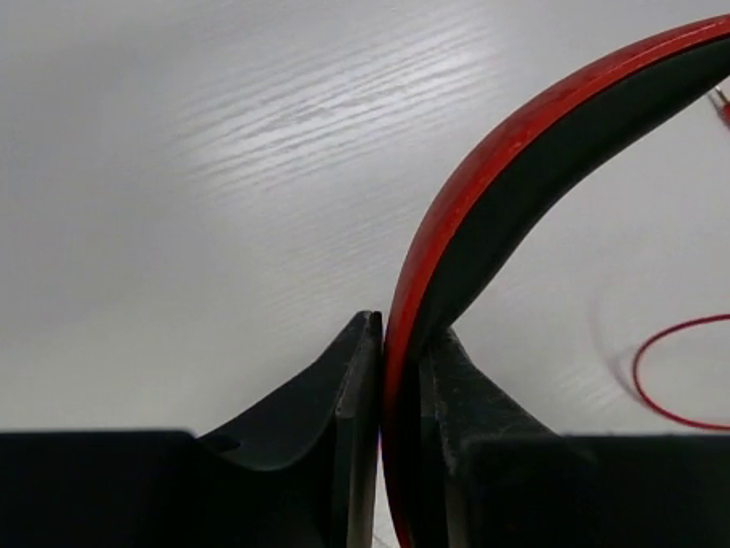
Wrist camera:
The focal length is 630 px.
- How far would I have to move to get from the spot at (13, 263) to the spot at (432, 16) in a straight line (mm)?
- 230 millimetres
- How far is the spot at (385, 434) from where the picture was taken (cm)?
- 11.8 centimetres
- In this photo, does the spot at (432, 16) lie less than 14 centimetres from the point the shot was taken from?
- No
